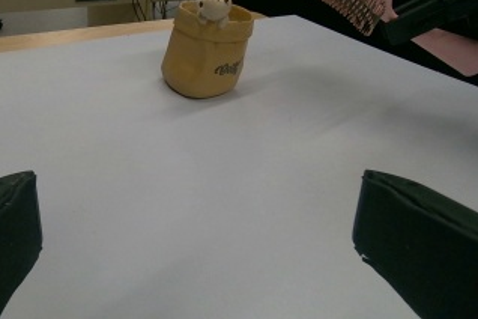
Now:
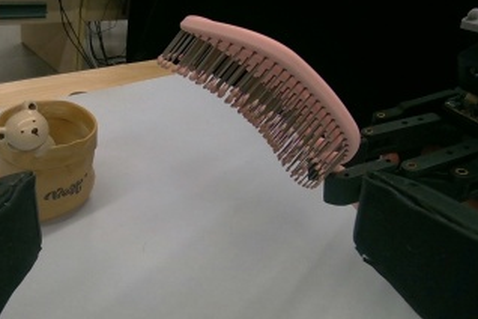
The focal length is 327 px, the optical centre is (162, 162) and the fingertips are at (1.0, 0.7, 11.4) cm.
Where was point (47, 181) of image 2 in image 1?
[219, 55]
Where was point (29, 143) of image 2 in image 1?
[220, 12]
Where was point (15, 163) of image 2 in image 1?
[200, 36]
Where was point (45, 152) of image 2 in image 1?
[225, 25]
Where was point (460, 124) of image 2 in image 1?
out of view
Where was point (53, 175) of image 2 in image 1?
[224, 50]
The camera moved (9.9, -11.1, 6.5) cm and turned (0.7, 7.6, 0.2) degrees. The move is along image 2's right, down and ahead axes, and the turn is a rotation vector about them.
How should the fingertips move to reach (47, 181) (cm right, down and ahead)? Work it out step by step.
Match in image 1: (219, 55)
Lens distortion: small
Corrected for the turn = (219, 55) rotated by (-0.7, -7.6, -0.2) degrees = (175, 61)
Disparity in x = 175 − 47 = 128 px
Pixels from centre = 175 − 162 = 13 px
Depth = (focal length × move right − pixels from centre × move ahead) ÷ disparity = (327 × 9.9 − 13 × 6.5) ÷ 128 = (3237.3 − 84.5) ÷ 128 = 3152.8 ÷ 128 = 24.6 cm
Right of the camera = (x − centre x) × depth ÷ focal length = (47 − 162) × 24.6 ÷ 327 = -8.7 cm
Down from the camera = (y − centre y) × depth ÷ focal length = (181 − 162) × 24.6 ÷ 327 = 1.4 cm
From the fingertips = (right, down, depth) − fingertips = (-8.7, 1.4, 24.6) − (1.0, 0.7, 11.4) = (-9.7, 0.7, 13.2) cm
Between the fingers? no
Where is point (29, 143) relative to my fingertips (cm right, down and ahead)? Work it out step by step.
Match in image 1: (220, 12)
Lens distortion: small
Corrected for the turn = (220, 12) rotated by (-0.7, -7.6, -0.2) degrees = (175, 19)
Disparity in x = 175 − 29 = 146 px
Pixels from centre = 175 − 162 = 13 px
Depth = (focal length × move right − pixels from centre × move ahead) ÷ disparity = (327 × 9.9 − 13 × 6.5) ÷ 146 = (3237.3 − 84.5) ÷ 146 = 3152.8 ÷ 146 = 21.6 cm
Right of the camera = (x − centre x) × depth ÷ focal length = (29 − 162) × 21.6 ÷ 327 = -8.8 cm
Down from the camera = (y − centre y) × depth ÷ focal length = (143 − 162) × 21.6 ÷ 327 = -1.3 cm
From the fingertips = (right, down, depth) − fingertips = (-8.8, -1.3, 21.6) − (1.0, 0.7, 11.4) = (-9.8, -2.0, 10.2) cm
Between the fingers? no
